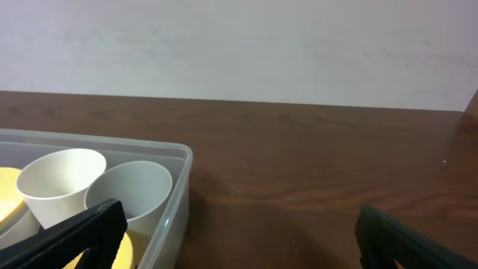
**Is the yellow bowl seen at (12, 204) located on the left relative to the gripper in this image?
A) No
B) Yes**
B

**find the forward offset of the yellow bowl seen at (12, 204) from the fingertips along the approach axis
A) 7.2 cm
B) 10.5 cm**
B

